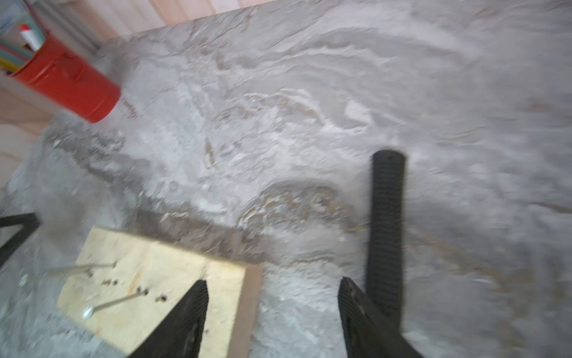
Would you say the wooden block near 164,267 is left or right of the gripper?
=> left
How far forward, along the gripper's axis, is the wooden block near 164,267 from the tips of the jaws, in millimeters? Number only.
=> 62
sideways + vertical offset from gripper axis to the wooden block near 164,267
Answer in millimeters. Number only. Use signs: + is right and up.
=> [-99, -59]
